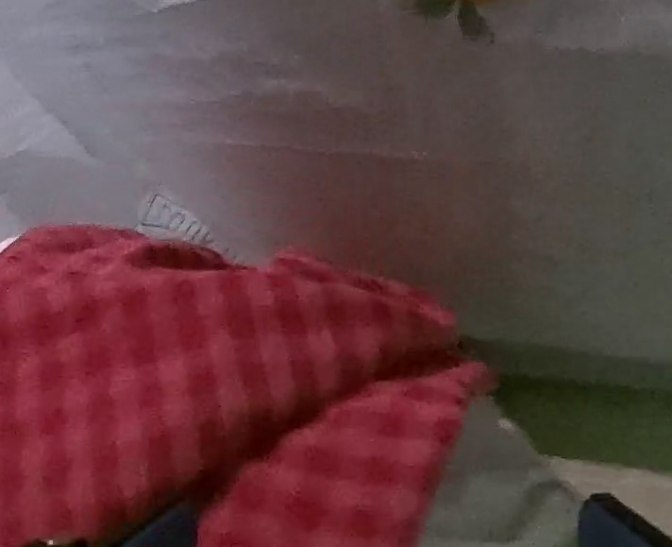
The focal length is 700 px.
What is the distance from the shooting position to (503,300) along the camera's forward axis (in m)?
0.371

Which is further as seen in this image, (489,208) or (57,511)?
(489,208)

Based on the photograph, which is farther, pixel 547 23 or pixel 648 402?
pixel 648 402

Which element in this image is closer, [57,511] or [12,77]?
[57,511]

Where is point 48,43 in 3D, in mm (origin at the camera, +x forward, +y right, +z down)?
(370, -167, -134)

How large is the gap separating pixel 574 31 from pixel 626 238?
108 millimetres

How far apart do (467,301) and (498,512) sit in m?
0.114

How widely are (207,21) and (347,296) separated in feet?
0.504

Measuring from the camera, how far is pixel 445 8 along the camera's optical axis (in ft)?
0.804

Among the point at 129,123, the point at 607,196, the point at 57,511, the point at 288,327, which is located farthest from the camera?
the point at 129,123

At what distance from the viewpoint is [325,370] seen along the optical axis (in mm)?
214

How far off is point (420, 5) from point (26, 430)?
19.8 centimetres

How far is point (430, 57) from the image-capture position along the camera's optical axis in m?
0.264

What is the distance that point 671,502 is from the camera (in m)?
0.346

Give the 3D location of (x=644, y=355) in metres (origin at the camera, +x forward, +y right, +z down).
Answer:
(0.372, 0.174, 0.045)

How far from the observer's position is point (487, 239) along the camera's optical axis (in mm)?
332

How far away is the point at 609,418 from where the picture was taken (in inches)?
16.43

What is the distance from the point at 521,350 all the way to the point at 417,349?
0.661ft

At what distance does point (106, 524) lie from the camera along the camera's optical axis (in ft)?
0.590

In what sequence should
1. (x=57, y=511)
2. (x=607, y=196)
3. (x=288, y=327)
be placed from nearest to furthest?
(x=57, y=511) < (x=288, y=327) < (x=607, y=196)

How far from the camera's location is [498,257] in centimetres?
34.0

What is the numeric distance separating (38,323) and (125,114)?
20.0 cm

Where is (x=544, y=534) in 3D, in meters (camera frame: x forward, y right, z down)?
(0.359, 0.114, 0.143)
